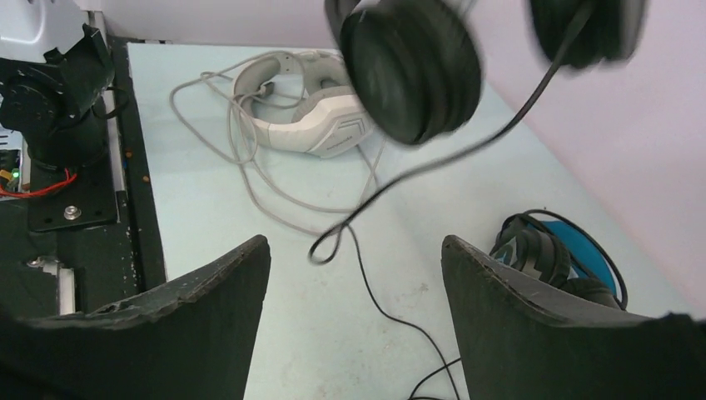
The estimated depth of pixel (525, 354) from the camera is 74 mm.
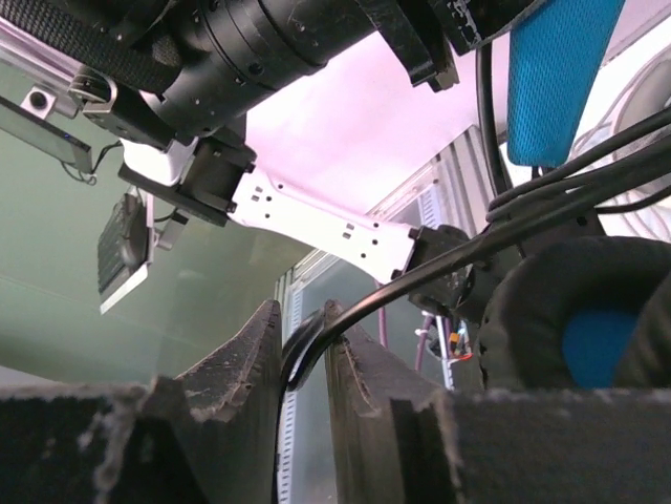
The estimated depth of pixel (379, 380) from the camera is 80 mm.
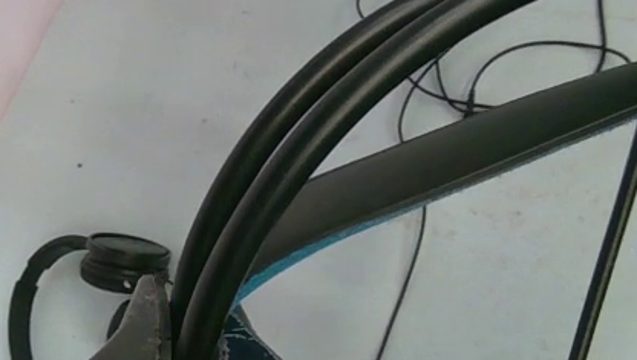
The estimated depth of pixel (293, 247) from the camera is 113 mm.
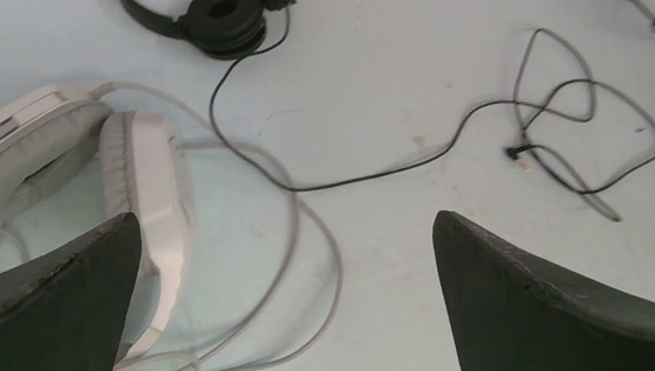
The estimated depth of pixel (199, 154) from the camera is 416 mm.
